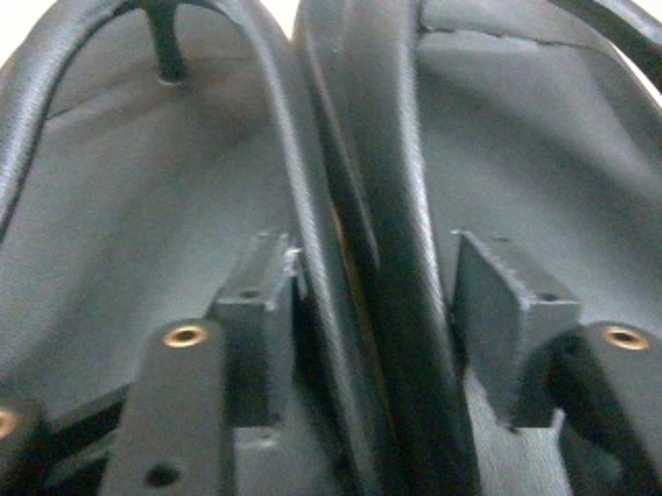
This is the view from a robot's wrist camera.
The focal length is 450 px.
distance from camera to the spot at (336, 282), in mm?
89
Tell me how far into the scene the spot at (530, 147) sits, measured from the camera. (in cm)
13.7
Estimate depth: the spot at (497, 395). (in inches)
3.0
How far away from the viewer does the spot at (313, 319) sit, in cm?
8.9
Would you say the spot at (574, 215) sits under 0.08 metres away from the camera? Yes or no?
No
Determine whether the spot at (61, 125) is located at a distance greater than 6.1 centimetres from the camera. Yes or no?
Yes
